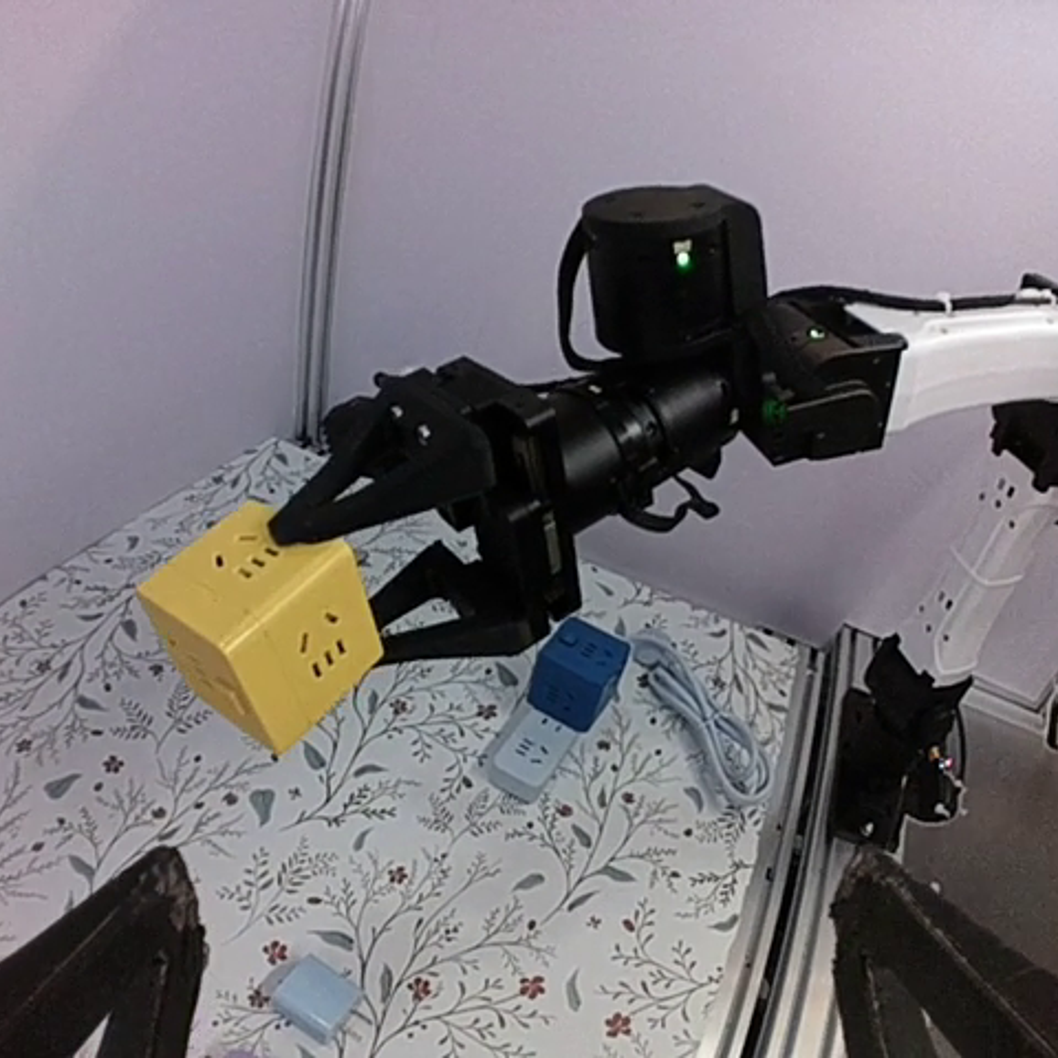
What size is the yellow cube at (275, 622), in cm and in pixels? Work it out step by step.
Real size ≈ 7.7 cm
Endpoints: (197, 541), (343, 694)
Apparent size = √((343 − 197)² + (694 − 541)²) = 211 px
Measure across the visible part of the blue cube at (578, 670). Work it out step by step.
Real size ≈ 8.1 cm
Endpoints: (555, 717), (599, 628)
Apparent size = √((599 − 555)² + (717 − 628)²) = 99 px
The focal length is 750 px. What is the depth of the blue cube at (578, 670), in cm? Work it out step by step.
Depth = focal length × real size ÷ apparent size = 750 × 8.1 ÷ 99 = 61.4 cm
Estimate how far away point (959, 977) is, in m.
0.06
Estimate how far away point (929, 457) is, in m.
0.70
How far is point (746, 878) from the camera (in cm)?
52.4
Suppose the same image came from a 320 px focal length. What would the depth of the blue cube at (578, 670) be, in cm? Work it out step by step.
Depth = focal length × real size ÷ apparent size = 320 × 8.1 ÷ 99 = 26.2 cm
